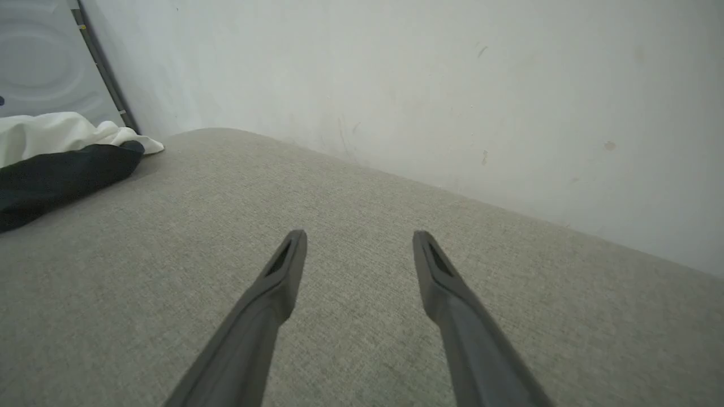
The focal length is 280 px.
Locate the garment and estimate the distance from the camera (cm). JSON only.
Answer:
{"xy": [62, 157], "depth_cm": 28.3}

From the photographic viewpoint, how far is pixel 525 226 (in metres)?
0.243

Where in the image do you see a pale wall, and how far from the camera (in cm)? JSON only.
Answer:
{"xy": [452, 85], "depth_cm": 35.8}

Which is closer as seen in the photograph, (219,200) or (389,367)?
(389,367)

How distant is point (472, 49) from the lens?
1.056 feet

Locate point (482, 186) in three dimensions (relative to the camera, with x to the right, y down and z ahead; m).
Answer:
(0.176, -0.023, 0.400)

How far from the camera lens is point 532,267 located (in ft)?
0.641

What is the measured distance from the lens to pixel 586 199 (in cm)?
32.2

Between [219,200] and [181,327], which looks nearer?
[181,327]

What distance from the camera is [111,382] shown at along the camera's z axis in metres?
0.132

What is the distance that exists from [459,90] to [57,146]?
1.577 feet

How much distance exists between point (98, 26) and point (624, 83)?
5.702 ft

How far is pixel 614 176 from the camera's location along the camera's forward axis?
0.294 m

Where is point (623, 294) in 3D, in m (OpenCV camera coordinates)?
(0.172, 0.059, 0.175)

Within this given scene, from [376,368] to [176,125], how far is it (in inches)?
48.70

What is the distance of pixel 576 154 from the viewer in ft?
1.010

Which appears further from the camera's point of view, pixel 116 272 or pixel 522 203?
pixel 522 203

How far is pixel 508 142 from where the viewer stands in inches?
13.73

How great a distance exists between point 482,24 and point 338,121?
28.3cm
